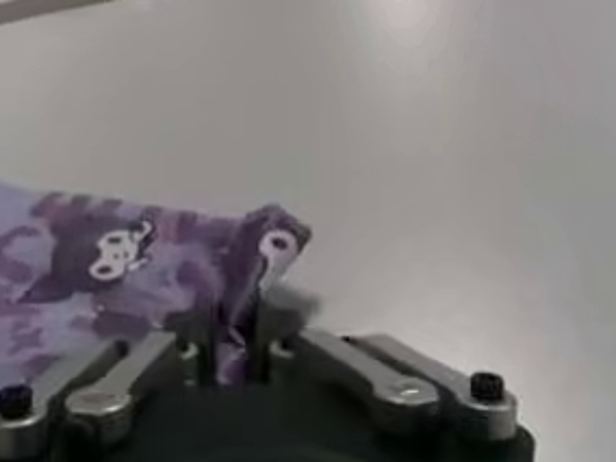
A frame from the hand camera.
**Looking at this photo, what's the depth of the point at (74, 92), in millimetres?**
406

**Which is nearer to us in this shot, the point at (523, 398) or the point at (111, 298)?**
point at (523, 398)

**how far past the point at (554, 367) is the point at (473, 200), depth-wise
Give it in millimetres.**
60

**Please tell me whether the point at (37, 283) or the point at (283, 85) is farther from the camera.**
point at (283, 85)

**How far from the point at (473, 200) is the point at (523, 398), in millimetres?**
85

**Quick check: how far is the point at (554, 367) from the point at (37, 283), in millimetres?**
176

